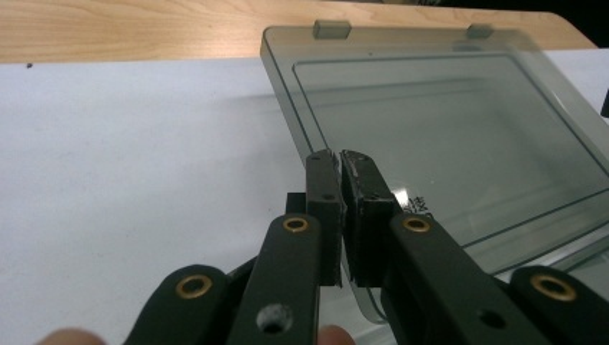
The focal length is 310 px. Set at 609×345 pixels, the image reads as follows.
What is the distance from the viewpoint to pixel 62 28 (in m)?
0.20

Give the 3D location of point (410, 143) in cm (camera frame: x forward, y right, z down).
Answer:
(19.1, 6.5, -1.8)

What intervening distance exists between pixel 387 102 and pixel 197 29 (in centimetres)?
14.8

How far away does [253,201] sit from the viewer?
143mm

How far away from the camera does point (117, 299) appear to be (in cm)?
11.0

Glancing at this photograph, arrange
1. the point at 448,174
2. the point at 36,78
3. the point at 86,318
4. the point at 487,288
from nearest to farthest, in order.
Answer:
the point at 487,288
the point at 86,318
the point at 36,78
the point at 448,174

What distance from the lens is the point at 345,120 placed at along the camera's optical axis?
0.621 ft

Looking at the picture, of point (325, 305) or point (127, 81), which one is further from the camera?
point (127, 81)

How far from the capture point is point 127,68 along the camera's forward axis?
6.53 inches

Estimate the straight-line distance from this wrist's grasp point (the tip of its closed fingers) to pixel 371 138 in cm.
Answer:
8.3

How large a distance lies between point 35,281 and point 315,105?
15.1 cm

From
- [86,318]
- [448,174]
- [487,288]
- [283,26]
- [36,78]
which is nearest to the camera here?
[487,288]

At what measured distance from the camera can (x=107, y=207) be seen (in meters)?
0.13

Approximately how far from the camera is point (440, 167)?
0.19 metres

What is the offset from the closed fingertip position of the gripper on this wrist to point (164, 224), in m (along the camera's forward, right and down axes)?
(0.016, -0.067, 0.020)

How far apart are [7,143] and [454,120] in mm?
245

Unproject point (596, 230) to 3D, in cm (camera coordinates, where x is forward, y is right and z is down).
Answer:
(18.7, 17.7, 3.5)

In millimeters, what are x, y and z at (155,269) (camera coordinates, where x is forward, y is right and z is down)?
(118, -57, 37)

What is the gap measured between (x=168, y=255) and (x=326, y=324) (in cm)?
6.6

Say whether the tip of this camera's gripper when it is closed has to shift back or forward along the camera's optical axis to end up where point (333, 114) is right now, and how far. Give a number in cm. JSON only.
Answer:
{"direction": "forward", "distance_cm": 7.8}

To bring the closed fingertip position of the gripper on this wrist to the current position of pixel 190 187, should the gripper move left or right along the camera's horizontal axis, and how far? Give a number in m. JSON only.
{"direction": "left", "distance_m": 0.061}

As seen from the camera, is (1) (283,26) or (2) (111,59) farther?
(1) (283,26)

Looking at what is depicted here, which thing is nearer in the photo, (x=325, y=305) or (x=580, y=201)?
(x=325, y=305)

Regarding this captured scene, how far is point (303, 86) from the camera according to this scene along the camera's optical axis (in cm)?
19.7

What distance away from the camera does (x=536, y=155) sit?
0.708 feet

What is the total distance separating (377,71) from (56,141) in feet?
0.64

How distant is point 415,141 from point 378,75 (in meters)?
0.06
